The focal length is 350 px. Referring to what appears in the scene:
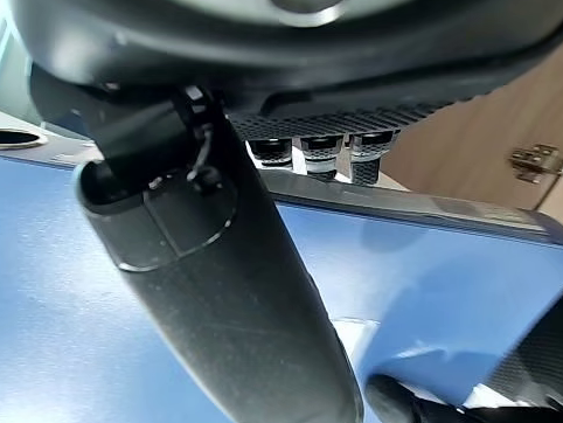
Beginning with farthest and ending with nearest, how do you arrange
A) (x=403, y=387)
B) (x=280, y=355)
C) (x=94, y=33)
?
1. (x=403, y=387)
2. (x=280, y=355)
3. (x=94, y=33)

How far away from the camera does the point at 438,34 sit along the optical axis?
0.170 feet

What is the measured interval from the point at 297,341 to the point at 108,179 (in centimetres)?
4.6

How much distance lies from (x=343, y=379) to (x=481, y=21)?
7.0 cm

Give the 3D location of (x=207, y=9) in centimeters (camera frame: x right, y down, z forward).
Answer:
(-1.0, -2.6, 4.7)

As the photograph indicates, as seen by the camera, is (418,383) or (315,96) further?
(418,383)

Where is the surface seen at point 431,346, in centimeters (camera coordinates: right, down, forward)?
(7.3, 6.6, 17.4)

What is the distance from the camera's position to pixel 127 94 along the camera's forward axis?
5.7 cm

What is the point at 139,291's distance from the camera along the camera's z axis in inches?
2.45

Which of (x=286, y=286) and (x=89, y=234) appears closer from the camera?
(x=286, y=286)

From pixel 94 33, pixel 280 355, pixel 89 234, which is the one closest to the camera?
pixel 94 33

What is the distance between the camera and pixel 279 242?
6.7 centimetres

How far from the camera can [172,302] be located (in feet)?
0.207

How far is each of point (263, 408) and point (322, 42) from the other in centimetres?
6.9

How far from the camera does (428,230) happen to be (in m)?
0.145

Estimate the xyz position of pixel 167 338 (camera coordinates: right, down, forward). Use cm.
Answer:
(-2.2, 2.4, 6.7)

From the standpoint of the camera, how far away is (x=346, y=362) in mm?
80

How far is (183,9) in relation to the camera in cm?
4.7

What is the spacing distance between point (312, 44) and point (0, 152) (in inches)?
4.30

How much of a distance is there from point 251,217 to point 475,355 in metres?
0.170

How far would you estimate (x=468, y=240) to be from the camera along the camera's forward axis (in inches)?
5.90

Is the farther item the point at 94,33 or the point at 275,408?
the point at 275,408
